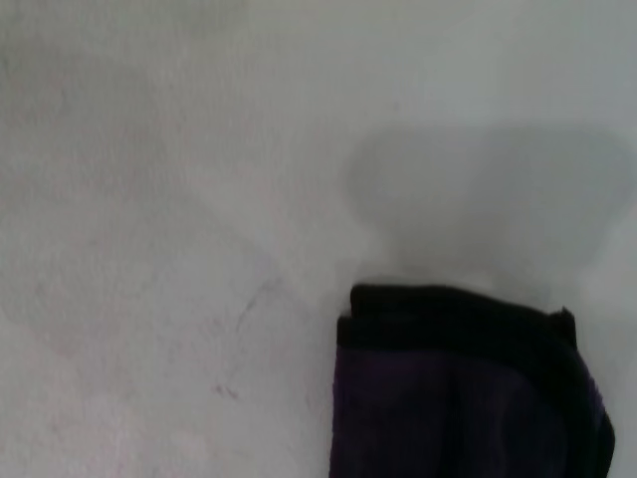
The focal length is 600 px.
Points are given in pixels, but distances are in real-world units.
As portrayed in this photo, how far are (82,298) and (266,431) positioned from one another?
0.244 ft

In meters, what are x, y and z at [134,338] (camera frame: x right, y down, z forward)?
(-0.062, 0.032, 0.197)

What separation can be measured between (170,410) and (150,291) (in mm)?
40

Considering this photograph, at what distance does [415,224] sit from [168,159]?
89 millimetres

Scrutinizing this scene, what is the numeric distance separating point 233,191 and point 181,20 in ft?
0.20

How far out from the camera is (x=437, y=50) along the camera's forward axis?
22.7 centimetres

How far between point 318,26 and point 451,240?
0.297 feet

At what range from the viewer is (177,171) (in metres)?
0.20

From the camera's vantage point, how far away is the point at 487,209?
0.736ft

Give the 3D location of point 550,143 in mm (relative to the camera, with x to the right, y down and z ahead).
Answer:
(86, -37, 232)

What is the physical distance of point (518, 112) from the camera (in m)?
0.23

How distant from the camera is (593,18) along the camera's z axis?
0.800 feet

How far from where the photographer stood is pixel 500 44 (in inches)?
9.20

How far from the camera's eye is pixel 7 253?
0.19m

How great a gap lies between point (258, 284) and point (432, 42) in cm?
11.1

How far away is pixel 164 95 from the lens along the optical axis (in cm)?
20.1

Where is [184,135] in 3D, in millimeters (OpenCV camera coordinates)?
(-47, -35, 202)

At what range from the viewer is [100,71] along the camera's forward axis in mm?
197
